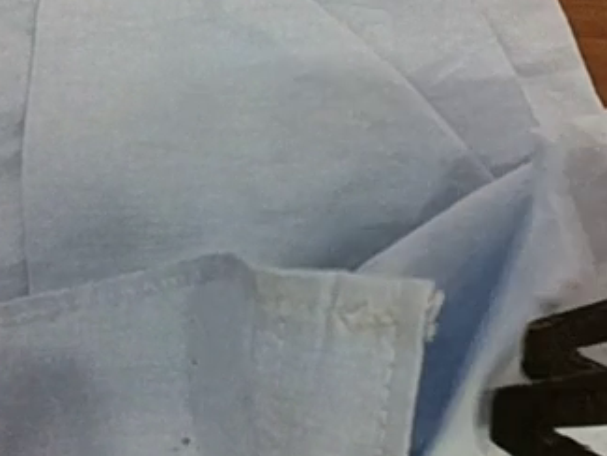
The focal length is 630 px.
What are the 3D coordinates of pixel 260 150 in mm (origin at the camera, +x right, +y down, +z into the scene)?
(-13, -23, 188)

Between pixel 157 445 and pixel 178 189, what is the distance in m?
0.073

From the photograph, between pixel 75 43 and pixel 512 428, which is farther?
pixel 75 43

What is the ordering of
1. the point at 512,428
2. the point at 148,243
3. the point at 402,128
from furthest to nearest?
the point at 402,128, the point at 148,243, the point at 512,428

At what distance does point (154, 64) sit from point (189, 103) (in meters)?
0.018

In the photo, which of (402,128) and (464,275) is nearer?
(464,275)

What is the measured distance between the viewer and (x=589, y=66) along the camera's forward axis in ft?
0.825

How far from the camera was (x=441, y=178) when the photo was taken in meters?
0.196

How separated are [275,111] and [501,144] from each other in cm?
8.3

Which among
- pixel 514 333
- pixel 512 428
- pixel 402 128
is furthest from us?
pixel 402 128

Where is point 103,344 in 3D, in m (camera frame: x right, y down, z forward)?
(-0.051, 0.029, 0.152)

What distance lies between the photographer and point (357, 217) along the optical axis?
19.0cm

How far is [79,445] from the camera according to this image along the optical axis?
14.7cm

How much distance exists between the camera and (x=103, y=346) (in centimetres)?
15.2

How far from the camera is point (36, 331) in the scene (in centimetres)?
14.8

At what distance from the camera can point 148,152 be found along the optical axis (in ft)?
0.595

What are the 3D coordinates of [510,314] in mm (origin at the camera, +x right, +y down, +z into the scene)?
(53, 22, 154)

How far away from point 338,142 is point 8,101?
104 millimetres

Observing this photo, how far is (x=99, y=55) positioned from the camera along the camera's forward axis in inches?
7.35

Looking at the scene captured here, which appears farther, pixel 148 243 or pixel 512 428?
pixel 148 243

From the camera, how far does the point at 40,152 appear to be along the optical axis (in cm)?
17.5

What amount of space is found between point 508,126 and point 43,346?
17.2 cm

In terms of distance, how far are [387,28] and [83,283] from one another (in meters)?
0.133
